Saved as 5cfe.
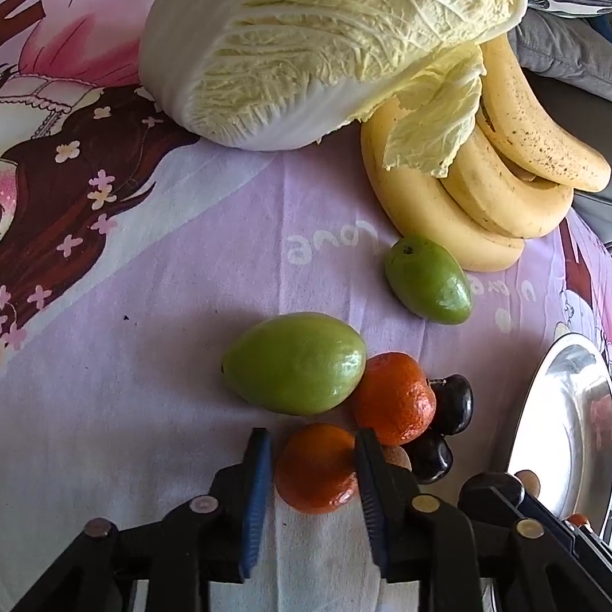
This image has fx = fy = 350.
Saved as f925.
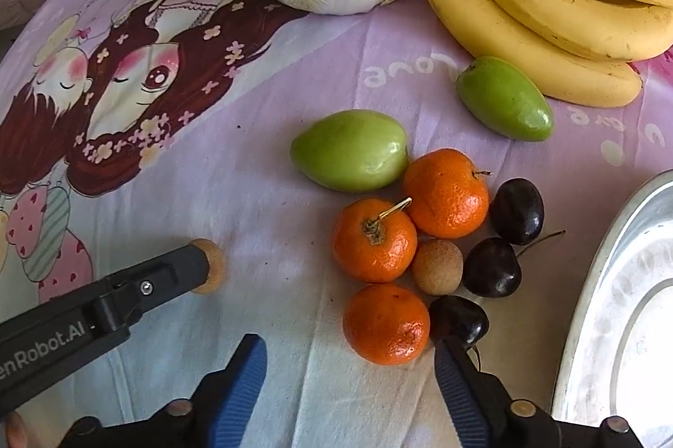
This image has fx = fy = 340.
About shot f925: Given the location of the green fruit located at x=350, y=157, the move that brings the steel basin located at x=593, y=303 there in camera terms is 10.6 cm to the left, 6.3 cm up and 2.4 cm forward.
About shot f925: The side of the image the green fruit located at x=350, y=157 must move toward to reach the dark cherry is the right.
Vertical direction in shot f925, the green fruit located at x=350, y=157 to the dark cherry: down.
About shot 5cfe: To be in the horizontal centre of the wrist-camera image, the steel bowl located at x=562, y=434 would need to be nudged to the left.
